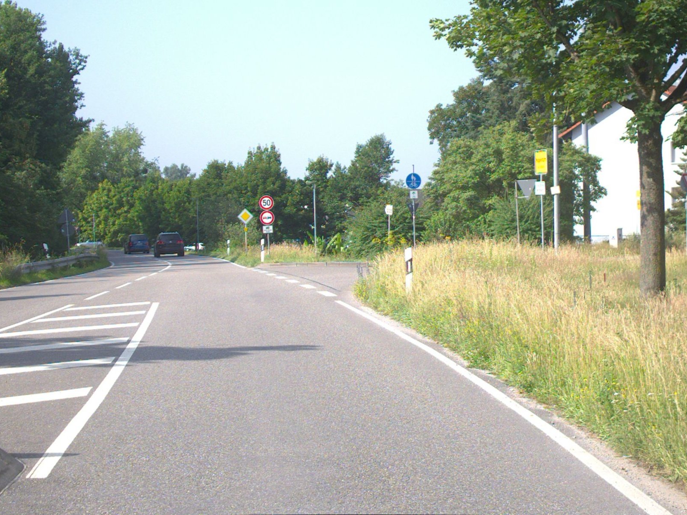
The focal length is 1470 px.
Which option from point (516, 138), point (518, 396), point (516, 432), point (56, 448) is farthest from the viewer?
point (516, 138)

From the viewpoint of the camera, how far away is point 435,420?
10.8 metres

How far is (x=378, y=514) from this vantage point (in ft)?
24.4

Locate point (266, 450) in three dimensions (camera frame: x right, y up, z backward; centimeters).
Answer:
(-49, -122, -932)

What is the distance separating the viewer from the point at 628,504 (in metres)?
7.67

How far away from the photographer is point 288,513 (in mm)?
7425

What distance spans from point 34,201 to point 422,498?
73112 mm

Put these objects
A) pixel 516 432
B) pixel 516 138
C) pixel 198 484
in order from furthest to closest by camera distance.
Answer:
pixel 516 138, pixel 516 432, pixel 198 484

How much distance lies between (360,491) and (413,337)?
390 inches

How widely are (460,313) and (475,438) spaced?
31.8 ft

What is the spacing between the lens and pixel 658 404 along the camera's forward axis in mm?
10096

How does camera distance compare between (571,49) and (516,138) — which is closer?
(571,49)

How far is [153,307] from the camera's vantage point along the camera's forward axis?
2368cm

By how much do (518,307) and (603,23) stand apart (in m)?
6.88

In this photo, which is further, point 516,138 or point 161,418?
point 516,138

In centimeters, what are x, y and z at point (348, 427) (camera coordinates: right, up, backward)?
(3, -117, -1021)

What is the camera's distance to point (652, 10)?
19.1m

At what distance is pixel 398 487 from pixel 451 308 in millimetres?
12197

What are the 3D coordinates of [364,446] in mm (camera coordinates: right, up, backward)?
(135, -1222, -9566)

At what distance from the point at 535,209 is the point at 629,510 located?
5293 centimetres

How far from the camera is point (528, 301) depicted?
49.7 ft

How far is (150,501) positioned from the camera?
7.73 m

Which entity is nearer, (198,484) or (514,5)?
(198,484)
